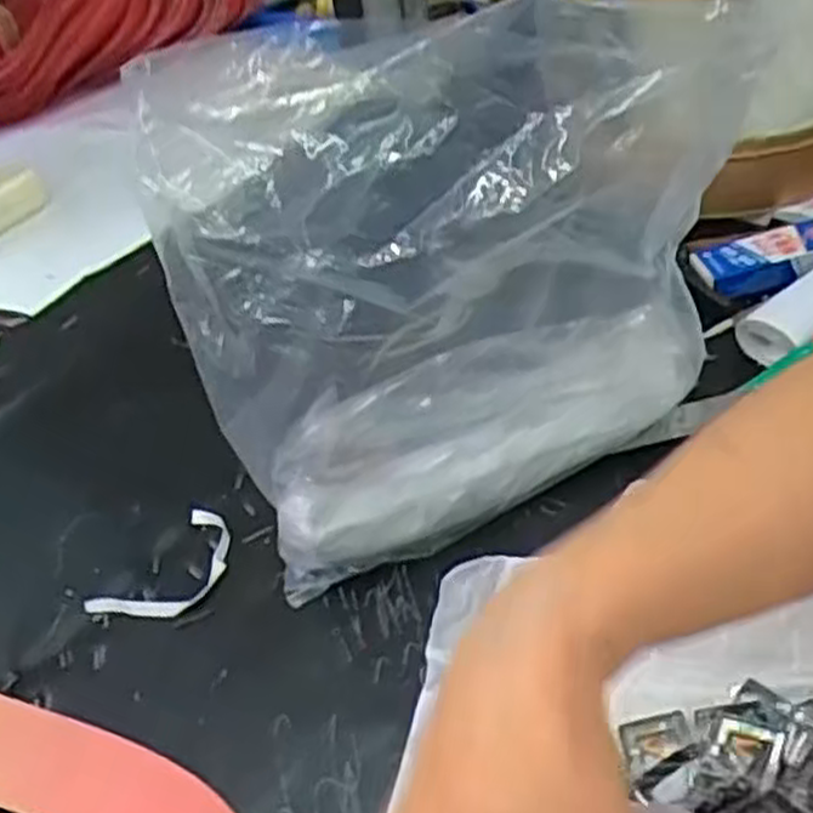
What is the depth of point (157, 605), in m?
0.522
